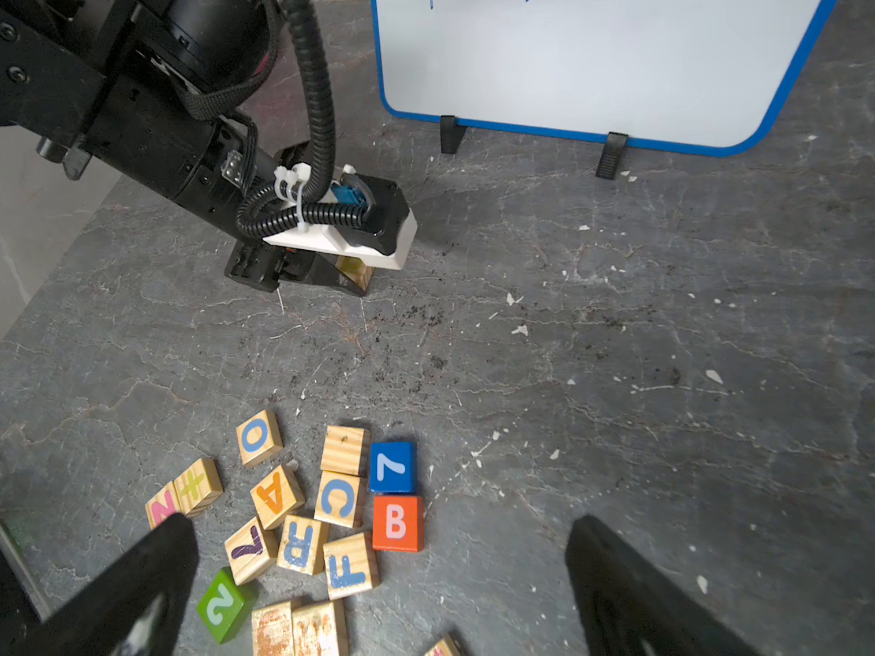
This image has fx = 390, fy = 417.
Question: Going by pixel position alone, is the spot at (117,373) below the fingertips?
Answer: No.

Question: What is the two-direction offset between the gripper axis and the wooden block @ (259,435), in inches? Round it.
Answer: Left by 4 inches, down by 5 inches.

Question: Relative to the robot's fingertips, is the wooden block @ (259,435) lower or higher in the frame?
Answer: Higher.

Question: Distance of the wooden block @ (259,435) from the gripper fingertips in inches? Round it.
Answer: Roughly 9 inches.

